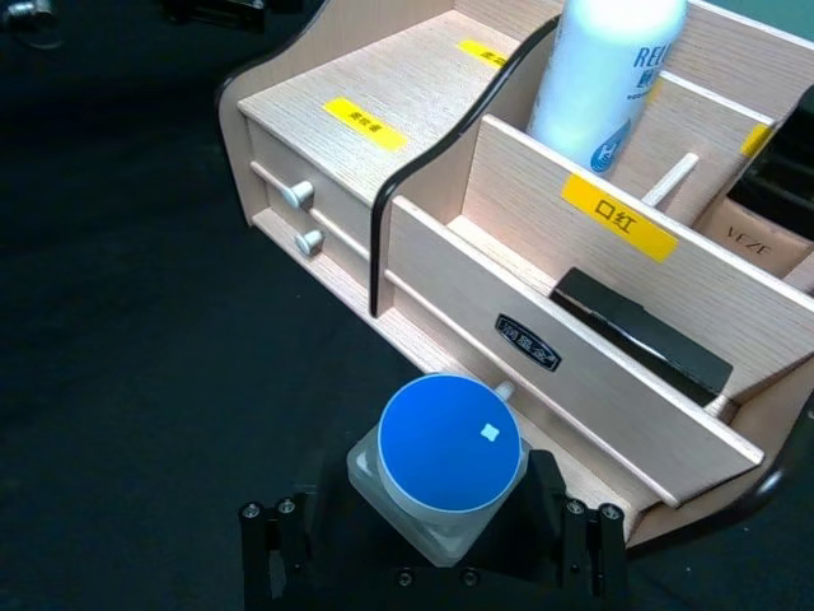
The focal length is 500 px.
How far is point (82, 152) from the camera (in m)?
0.35
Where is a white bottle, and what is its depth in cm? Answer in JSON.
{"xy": [612, 45], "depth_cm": 17.8}
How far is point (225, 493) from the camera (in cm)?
22.3
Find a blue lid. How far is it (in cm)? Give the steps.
Location: (450, 451)
Endpoints: (378, 442), (520, 442)
Size in pixels = 520 − 378 = 142 px
True size ≈ 5.3 cm
Depth = focal length × true size / size in pixels = 500 × 5.3 / 142 = 18.7 cm
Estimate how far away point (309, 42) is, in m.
0.27
